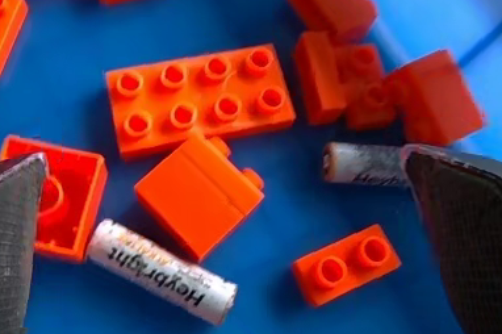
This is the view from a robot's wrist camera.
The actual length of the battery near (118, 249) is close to 4.5 centimeters.
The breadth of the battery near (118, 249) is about 1.2 centimeters.
